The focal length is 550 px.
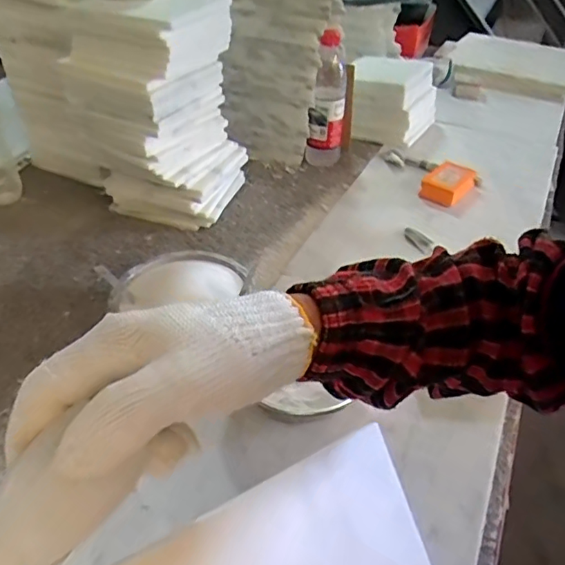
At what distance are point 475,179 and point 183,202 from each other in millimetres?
488

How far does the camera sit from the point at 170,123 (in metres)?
0.75

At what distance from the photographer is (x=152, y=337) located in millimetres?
244

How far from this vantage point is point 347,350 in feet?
0.99

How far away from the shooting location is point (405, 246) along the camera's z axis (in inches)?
31.72

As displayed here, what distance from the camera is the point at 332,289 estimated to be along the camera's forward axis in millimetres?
296

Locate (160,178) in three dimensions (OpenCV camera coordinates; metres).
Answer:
(-0.171, -0.146, 0.768)

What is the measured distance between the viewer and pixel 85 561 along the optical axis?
436mm

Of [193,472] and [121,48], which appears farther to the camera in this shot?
[121,48]

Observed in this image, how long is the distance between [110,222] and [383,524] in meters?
0.62

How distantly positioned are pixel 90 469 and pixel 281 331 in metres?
0.10

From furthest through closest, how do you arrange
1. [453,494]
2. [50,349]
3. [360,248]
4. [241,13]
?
[241,13] > [360,248] > [50,349] > [453,494]

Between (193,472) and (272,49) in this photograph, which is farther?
(272,49)

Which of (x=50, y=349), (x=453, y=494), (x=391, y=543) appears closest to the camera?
(x=391, y=543)

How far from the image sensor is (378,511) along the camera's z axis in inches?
15.53

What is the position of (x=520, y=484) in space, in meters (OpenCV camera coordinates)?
(0.601, 0.510, 1.382)

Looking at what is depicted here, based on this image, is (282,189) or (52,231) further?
(282,189)

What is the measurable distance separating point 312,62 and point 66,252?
1.600 ft

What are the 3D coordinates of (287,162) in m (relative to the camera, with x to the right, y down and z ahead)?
(0.010, -0.223, 1.019)

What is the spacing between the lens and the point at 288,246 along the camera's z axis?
2.614 feet

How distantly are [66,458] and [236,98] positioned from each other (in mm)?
891

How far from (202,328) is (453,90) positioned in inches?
52.68

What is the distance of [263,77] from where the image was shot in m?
0.95
